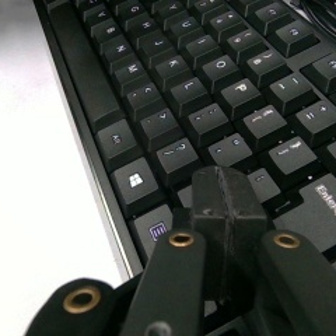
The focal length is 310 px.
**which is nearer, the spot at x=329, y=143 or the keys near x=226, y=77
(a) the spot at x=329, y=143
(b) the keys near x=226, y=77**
(a) the spot at x=329, y=143

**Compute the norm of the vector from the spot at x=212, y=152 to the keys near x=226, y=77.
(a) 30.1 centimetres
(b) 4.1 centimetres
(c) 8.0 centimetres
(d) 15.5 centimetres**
(b) 4.1 centimetres

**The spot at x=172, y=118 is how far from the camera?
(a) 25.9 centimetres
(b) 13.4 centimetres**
(b) 13.4 centimetres

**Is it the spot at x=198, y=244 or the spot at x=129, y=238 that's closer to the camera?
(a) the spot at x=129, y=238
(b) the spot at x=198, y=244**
(b) the spot at x=198, y=244

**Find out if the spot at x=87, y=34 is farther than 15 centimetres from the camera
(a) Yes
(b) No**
(a) Yes

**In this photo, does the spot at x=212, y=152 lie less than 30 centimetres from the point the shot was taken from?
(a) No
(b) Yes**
(b) Yes

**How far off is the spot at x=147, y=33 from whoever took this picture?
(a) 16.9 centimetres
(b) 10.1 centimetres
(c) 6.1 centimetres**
(a) 16.9 centimetres

